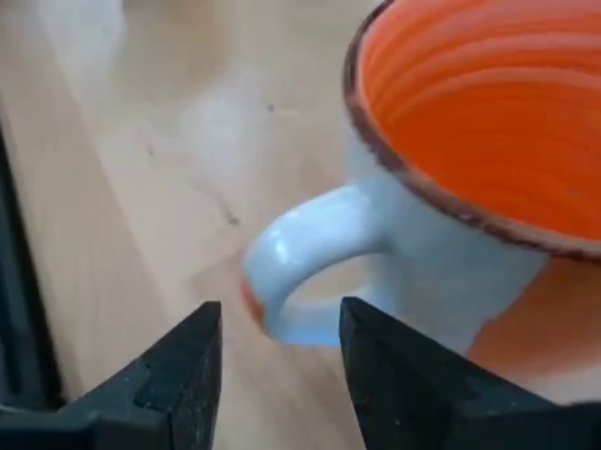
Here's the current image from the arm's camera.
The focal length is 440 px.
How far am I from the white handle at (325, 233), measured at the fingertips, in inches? 1.2 in
